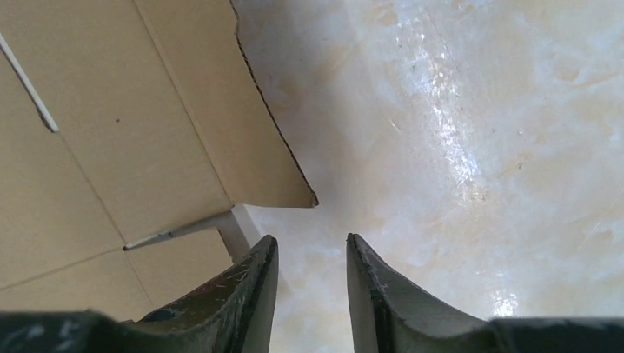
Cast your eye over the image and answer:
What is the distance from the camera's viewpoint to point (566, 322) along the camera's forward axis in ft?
0.106

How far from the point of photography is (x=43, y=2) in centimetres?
15.7

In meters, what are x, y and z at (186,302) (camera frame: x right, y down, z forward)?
(-0.028, 0.028, 0.083)

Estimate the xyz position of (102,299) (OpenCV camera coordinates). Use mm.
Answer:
(-113, 66, 201)

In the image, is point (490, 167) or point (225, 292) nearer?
point (225, 292)

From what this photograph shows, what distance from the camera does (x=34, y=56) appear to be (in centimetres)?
16.4

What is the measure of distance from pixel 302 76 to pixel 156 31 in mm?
63

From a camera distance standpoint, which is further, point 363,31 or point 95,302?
point 95,302

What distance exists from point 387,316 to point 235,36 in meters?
0.127

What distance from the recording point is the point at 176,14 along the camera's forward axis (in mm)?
154

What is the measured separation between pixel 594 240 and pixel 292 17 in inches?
6.63

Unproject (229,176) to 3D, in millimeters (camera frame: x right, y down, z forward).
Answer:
(-37, 0, 174)

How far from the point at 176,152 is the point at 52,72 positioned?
0.062 meters

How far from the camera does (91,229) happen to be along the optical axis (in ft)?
0.618

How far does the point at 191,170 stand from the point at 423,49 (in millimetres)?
114

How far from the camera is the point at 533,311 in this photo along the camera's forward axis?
183mm

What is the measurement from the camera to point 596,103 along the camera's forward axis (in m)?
0.151

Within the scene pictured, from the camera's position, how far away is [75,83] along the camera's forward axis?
166 mm

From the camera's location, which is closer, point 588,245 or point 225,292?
point 225,292

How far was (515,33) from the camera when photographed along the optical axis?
146 mm

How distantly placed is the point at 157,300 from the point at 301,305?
3.01 inches

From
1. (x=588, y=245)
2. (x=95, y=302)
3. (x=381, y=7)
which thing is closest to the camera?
(x=381, y=7)

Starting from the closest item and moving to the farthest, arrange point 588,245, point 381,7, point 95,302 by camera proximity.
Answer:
point 381,7 < point 588,245 < point 95,302
